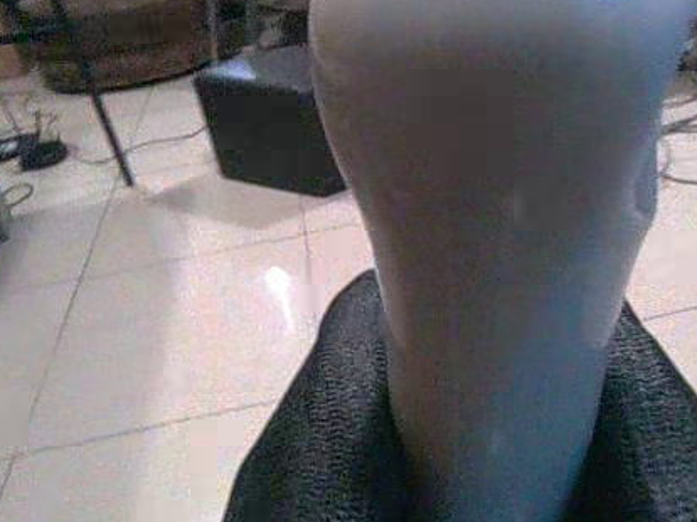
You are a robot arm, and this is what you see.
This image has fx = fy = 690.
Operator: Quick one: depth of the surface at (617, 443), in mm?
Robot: 60 mm
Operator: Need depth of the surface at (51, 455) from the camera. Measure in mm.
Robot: 1138 mm
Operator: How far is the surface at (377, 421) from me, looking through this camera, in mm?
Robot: 63 mm
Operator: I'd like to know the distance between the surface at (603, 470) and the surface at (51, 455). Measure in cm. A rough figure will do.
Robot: 122 cm
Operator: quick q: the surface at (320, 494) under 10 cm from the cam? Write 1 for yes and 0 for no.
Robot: 1
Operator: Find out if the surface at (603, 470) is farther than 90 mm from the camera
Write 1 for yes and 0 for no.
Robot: 0
